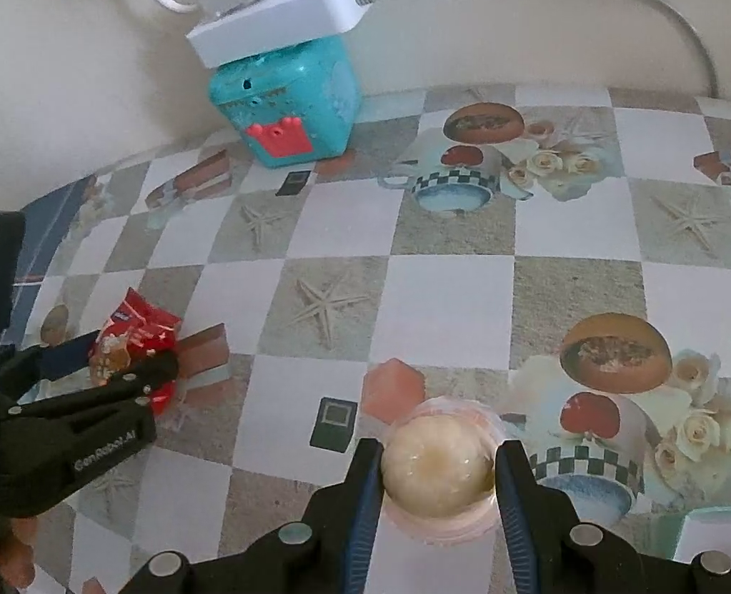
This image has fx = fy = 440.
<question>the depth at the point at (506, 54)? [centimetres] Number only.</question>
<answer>26.5</answer>
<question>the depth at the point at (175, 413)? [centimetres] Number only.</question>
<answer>23.6</answer>
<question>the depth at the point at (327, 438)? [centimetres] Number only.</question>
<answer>19.8</answer>
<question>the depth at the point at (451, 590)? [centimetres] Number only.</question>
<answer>14.7</answer>
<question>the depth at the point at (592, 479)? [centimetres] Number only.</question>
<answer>15.1</answer>
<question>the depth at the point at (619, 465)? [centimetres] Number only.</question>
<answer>14.9</answer>
